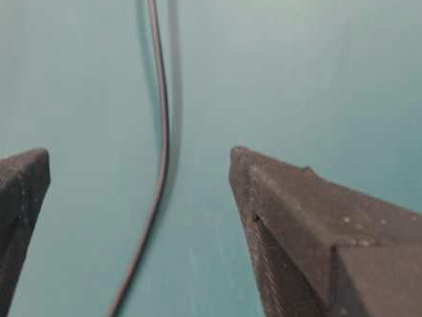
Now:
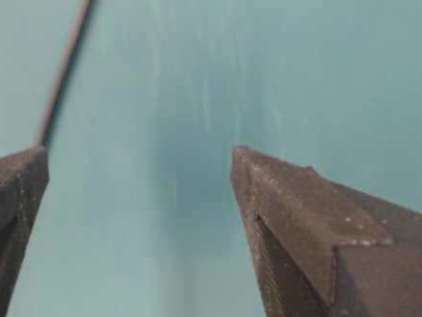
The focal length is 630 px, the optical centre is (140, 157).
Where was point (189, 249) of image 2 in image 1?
out of view
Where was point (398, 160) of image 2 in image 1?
out of view
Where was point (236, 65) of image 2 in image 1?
hidden
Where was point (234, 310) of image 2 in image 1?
out of view
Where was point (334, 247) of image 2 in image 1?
on the gripper
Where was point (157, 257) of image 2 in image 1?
out of view
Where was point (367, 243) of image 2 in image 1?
on the gripper
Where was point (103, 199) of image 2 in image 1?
out of view
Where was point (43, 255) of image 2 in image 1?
out of view
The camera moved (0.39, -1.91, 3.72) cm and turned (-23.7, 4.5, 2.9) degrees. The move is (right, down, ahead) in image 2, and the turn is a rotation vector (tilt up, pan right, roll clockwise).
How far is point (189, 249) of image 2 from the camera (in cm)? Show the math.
Match in image 1: out of view, so can't triangulate
Estimated depth ≈ 20.9 cm
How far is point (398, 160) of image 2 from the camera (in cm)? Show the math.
Match in image 1: out of view, so can't triangulate
Estimated depth ≈ 20.5 cm
